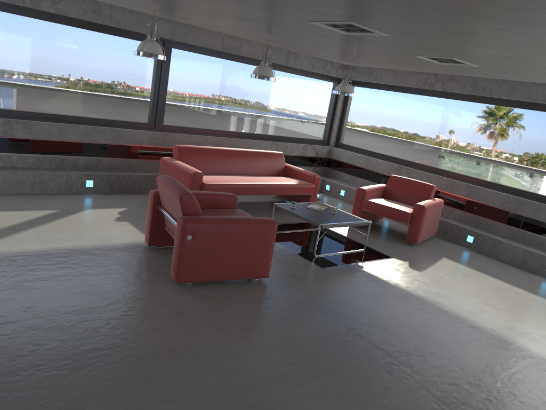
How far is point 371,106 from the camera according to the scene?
393 inches

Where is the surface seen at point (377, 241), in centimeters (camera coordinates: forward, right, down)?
(725, 161, 56)

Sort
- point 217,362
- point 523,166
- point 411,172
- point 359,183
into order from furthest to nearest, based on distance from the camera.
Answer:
point 359,183 → point 411,172 → point 523,166 → point 217,362

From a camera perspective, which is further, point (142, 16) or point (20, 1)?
point (142, 16)

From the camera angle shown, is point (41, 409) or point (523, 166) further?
point (523, 166)

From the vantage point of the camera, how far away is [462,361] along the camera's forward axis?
402 centimetres

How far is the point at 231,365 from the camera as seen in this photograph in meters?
3.39

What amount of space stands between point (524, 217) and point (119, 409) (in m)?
6.87

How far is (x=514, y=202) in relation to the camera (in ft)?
25.0

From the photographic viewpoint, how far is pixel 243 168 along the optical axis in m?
8.12

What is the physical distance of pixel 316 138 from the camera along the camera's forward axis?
412 inches

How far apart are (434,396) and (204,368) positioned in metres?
1.68

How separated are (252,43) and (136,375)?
22.4ft

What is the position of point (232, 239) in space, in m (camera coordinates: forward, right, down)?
(4.61, -0.39, 0.34)

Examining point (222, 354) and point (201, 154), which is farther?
point (201, 154)

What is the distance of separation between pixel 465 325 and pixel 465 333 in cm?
20

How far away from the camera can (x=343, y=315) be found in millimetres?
4514

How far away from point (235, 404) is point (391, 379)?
1.27m

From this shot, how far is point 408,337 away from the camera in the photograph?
4289 millimetres

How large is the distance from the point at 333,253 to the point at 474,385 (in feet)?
9.21

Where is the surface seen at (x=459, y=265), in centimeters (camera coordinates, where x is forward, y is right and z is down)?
(677, 267, 86)

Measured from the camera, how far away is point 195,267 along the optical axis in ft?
14.8

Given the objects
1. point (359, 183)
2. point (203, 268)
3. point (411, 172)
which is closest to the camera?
point (203, 268)
